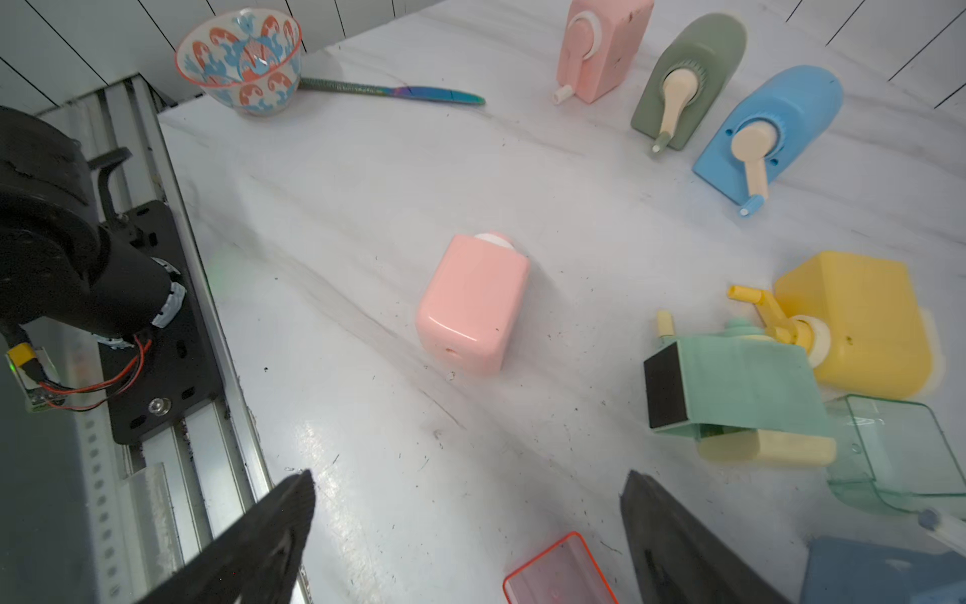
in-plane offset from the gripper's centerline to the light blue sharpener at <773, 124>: 8.8 inches to the right / 3.4 inches up
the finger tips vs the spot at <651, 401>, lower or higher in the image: lower
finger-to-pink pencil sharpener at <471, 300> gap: 4.5 inches
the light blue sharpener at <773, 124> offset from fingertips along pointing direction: 8.6 inches
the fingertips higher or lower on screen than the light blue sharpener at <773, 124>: lower
